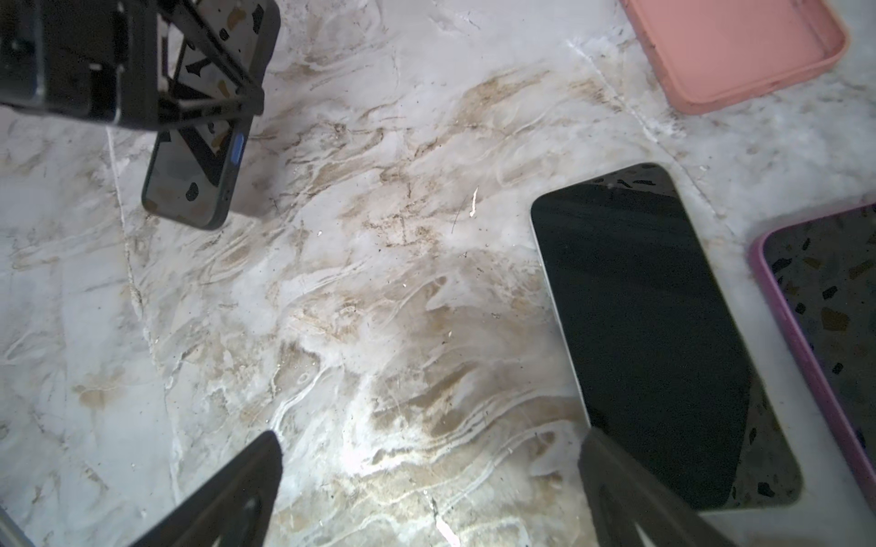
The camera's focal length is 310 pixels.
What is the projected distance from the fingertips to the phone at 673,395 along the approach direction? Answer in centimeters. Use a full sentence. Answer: Moving straight along its axis, the tool tip reaches the level of the phone at 673,395 after 3.3 cm.
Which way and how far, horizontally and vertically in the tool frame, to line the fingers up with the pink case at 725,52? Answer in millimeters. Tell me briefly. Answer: The gripper should go 159 mm right and 112 mm up.
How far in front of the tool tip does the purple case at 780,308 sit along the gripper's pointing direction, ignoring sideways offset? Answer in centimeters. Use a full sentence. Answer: For the fingertips to be even with the purple case at 780,308, the arm must advance 4.7 cm.
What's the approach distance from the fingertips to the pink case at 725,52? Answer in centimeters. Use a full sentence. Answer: Counting only the direction the gripper points, the pink case at 725,52 is ahead of the jaw tips by 13.3 cm.
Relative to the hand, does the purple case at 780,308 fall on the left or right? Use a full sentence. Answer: In the photo, the purple case at 780,308 is found to the right of the gripper.
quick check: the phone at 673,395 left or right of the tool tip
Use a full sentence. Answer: For alignment with the phone at 673,395, the direction of travel is right.
